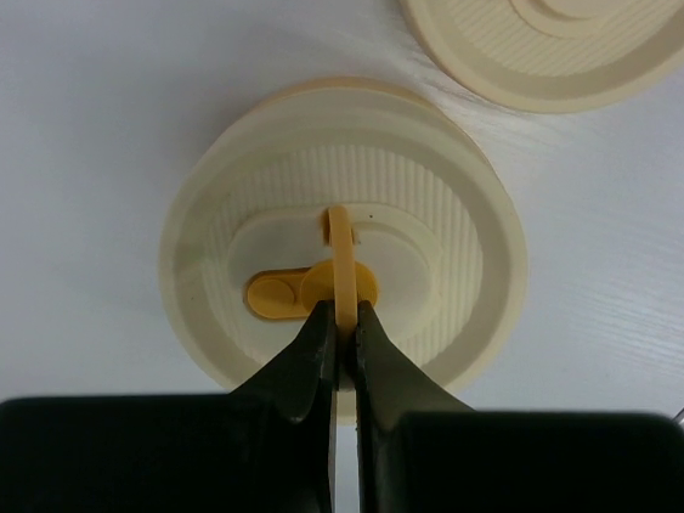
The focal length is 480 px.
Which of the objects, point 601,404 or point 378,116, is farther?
point 601,404

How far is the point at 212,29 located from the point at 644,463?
18.3 centimetres

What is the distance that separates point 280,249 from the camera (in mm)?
146

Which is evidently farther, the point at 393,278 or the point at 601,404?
the point at 601,404

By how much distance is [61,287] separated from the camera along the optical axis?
22.7 cm

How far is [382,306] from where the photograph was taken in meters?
0.151

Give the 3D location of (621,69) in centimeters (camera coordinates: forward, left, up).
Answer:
(16.3, -9.7, 6.5)

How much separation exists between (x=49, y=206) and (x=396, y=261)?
16.0cm

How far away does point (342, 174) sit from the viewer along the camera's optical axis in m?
0.135

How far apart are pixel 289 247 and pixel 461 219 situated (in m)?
0.052

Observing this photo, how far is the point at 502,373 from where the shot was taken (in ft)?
0.813

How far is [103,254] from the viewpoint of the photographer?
218mm

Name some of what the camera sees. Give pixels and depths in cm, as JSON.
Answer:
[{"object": "round cream lid", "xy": [433, 229], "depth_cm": 14.1}]

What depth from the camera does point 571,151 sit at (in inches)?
7.53

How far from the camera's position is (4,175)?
200 millimetres

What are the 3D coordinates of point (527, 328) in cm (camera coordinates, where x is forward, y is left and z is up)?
(23.4, -9.2, -3.6)

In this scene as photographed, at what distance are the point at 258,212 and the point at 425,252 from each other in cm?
5.2

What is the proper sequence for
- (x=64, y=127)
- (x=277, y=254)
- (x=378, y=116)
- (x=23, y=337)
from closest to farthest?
(x=378, y=116), (x=277, y=254), (x=64, y=127), (x=23, y=337)
